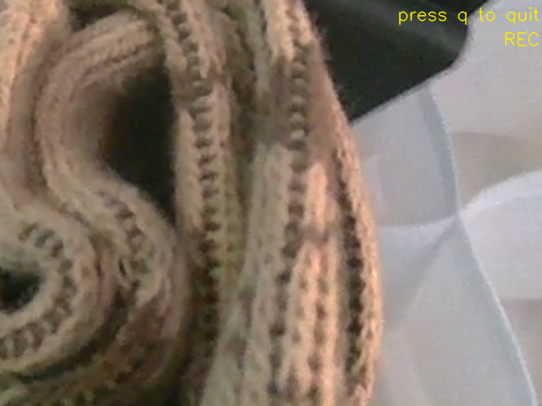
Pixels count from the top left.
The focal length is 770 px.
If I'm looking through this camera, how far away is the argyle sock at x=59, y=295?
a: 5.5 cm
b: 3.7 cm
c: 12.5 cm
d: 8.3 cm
a
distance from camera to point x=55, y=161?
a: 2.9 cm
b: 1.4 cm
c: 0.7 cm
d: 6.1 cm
d
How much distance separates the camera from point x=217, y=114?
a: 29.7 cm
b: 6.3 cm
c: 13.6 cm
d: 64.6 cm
b
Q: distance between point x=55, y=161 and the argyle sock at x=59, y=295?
1.2 cm
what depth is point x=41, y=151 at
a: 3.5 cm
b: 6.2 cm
b
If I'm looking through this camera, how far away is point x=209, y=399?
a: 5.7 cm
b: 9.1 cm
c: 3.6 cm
a
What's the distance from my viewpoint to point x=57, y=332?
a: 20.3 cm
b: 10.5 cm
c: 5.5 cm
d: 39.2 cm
c
